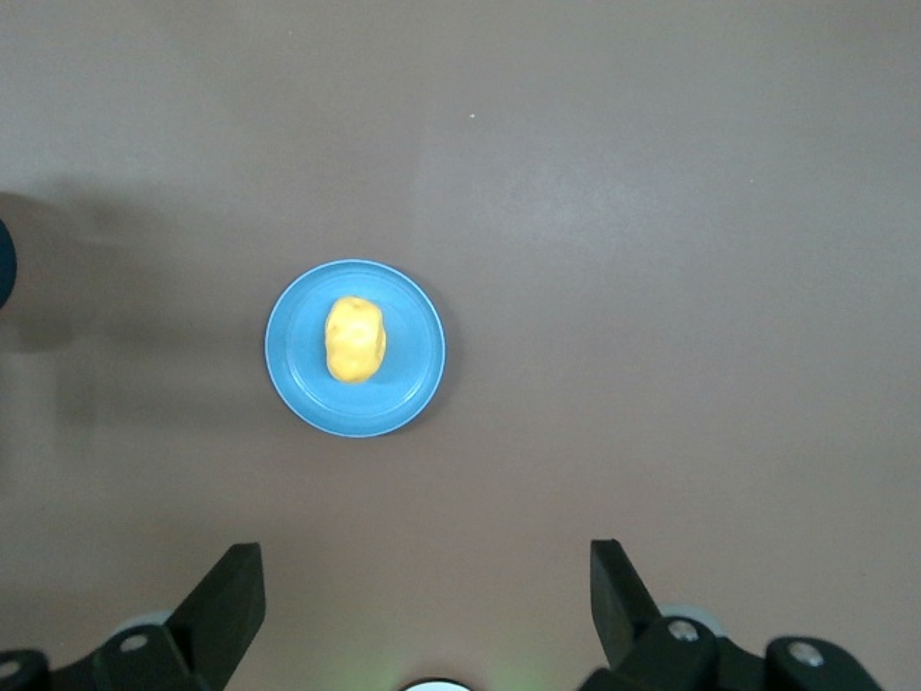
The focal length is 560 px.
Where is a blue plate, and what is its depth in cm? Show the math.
Location: (376, 406)
Edges: (265, 348), (445, 348)
Apparent size = 445 − 265 = 180 px
Real size ≈ 19.8 cm
Depth = focal length × real size ÷ apparent size = 560 × 19.8 ÷ 180 = 61.6 cm
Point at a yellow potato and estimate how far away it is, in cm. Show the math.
Location: (356, 337)
Edges: (355, 297), (355, 382)
Apparent size = 382 − 297 = 85 px
Real size ≈ 9.1 cm
Depth = focal length × real size ÷ apparent size = 560 × 9.1 ÷ 85 = 60.0 cm
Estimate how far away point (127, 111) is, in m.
0.596
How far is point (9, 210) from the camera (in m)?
0.612
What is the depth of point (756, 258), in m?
0.619
